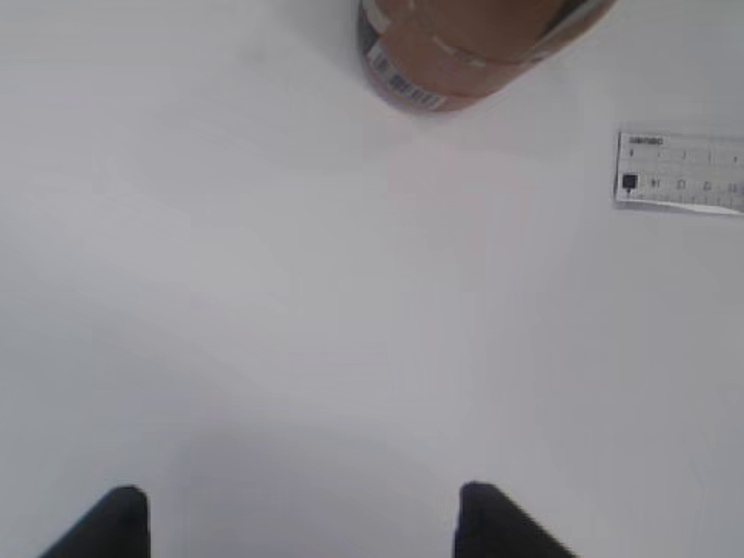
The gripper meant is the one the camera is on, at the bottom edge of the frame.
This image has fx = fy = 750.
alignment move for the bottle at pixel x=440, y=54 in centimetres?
right by 3.9 cm; up by 7.1 cm
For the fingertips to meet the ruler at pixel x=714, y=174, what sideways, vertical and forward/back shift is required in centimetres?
right by 15.6 cm; up by 2.8 cm; forward by 19.1 cm
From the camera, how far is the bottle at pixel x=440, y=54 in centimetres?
approx. 21.3 cm
